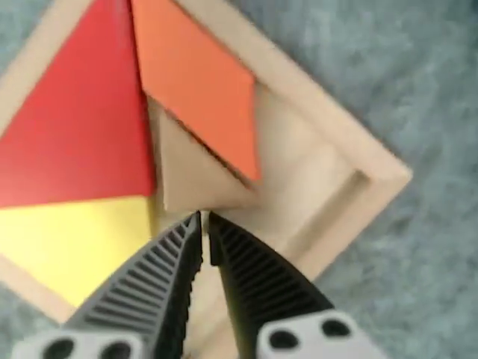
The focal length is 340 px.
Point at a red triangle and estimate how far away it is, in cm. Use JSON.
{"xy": [82, 127], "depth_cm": 10.9}
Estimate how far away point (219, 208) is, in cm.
11.8
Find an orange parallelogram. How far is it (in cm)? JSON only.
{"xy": [197, 81], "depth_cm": 10.5}
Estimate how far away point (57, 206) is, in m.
0.11
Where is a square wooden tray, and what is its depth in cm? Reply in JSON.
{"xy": [359, 195], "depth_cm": 11.2}
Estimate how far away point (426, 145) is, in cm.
11.7
